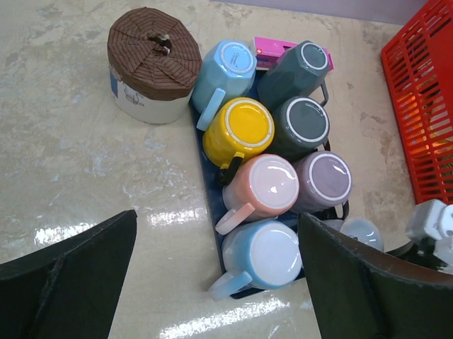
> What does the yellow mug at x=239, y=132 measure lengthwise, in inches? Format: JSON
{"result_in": 4.5}
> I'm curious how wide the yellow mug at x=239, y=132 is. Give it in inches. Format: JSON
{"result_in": 3.0}
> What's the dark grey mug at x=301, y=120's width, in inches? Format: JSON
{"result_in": 3.2}
